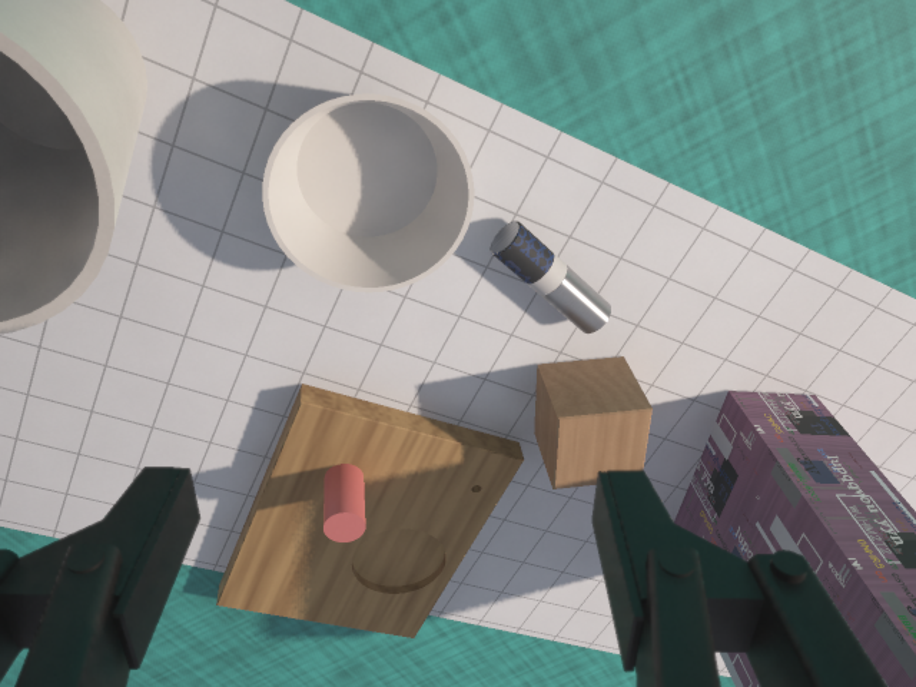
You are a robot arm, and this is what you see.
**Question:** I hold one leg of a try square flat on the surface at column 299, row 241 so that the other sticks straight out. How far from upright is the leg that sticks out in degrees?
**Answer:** 73 deg.

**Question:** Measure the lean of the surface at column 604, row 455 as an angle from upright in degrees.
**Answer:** 90 deg.

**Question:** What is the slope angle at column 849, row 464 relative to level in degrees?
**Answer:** 90 deg.

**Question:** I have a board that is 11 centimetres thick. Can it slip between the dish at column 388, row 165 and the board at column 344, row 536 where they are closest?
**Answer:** No.

